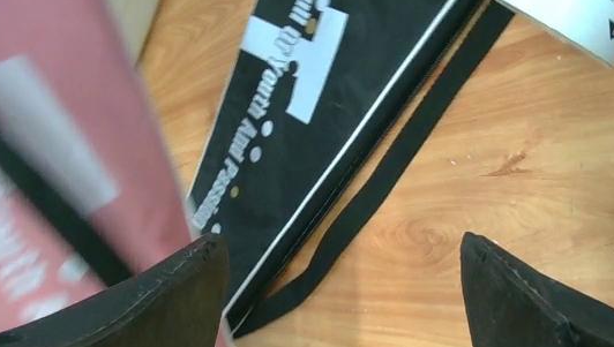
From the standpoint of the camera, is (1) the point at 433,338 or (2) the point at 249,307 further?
(2) the point at 249,307

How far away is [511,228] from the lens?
0.27m

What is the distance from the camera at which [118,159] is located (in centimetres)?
27.6

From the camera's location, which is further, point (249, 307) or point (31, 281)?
point (249, 307)

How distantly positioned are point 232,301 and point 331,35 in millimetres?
222

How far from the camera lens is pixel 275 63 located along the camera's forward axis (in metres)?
0.39

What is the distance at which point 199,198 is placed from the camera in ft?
1.48

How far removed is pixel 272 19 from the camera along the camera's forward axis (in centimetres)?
40.1

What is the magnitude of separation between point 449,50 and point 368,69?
0.06 metres

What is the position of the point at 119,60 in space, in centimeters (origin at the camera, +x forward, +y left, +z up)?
(28.4, 10.3, 6.3)

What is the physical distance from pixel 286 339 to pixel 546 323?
329mm

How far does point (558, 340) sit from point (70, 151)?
251 millimetres

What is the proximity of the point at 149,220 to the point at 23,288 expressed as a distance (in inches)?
2.65

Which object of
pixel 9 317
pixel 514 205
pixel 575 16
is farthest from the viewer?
pixel 514 205

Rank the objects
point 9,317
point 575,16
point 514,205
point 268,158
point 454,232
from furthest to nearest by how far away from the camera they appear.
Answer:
point 268,158, point 454,232, point 514,205, point 9,317, point 575,16

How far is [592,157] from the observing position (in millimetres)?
242

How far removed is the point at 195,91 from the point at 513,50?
0.31 meters

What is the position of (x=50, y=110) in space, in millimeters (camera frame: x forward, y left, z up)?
(263, 130, 32)

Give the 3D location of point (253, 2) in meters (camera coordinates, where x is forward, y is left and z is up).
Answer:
(0.438, 0.045, 0.148)

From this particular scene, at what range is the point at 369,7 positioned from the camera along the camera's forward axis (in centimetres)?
33.3

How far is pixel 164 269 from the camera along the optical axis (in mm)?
116

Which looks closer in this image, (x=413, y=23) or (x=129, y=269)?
(x=129, y=269)

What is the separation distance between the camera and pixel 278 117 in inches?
15.36
